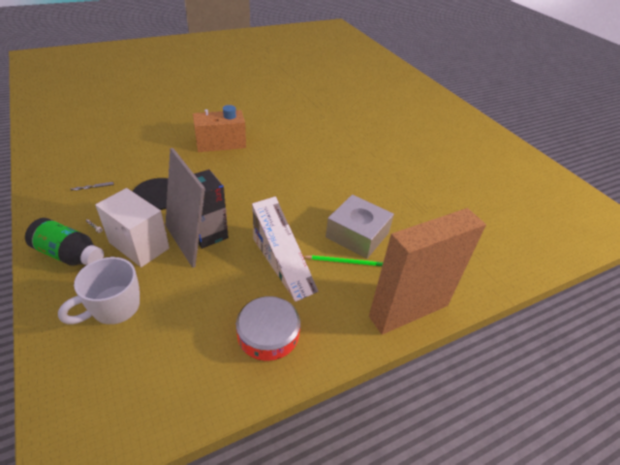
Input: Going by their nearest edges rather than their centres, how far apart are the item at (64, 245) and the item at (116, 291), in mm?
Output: 38
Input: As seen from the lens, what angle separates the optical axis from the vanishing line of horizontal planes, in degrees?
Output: 44
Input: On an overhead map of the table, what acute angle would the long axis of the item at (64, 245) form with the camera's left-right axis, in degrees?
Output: 25
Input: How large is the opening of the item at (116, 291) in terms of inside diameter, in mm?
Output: 70
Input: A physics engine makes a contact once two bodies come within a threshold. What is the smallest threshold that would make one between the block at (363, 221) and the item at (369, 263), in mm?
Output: 8
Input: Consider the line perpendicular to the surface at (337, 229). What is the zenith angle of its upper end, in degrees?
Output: 89
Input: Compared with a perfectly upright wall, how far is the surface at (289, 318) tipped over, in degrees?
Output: 90
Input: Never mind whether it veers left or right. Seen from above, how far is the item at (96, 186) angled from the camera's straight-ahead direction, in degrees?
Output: 67
